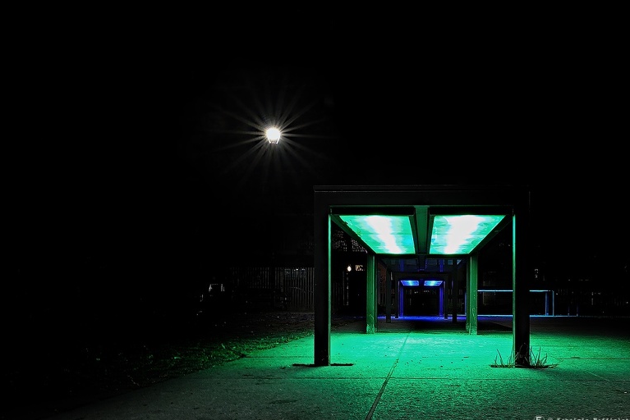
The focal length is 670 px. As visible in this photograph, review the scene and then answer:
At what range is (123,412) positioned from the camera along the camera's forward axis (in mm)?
5587

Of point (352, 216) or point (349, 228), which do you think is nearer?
point (352, 216)

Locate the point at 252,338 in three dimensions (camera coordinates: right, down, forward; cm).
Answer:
(-139, 287, 1490)

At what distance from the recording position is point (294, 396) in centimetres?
619

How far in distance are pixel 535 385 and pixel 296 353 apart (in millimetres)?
4545

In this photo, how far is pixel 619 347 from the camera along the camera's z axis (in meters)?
11.3

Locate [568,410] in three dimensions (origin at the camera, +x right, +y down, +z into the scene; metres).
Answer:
(2.04, 1.62, 5.37)

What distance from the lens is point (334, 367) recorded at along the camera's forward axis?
27.8 ft

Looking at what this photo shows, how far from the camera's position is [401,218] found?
31.8 feet

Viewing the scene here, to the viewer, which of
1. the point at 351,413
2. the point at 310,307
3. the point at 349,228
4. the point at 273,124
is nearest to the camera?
the point at 351,413

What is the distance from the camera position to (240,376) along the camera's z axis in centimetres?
755

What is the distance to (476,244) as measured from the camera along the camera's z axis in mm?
14631

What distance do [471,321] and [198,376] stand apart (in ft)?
29.6

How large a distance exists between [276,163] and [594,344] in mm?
17456

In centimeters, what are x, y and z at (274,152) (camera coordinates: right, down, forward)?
(-119, -171, 1972)

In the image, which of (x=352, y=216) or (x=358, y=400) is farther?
(x=352, y=216)

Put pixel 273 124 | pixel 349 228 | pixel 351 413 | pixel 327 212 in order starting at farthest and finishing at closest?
pixel 273 124
pixel 349 228
pixel 327 212
pixel 351 413

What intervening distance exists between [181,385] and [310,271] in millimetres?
25069

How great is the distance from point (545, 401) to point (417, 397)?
43.5 inches

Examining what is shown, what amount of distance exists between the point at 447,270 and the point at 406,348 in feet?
37.0

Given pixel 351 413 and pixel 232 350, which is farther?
pixel 232 350

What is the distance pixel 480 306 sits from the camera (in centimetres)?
2928

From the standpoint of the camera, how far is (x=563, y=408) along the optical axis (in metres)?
5.48
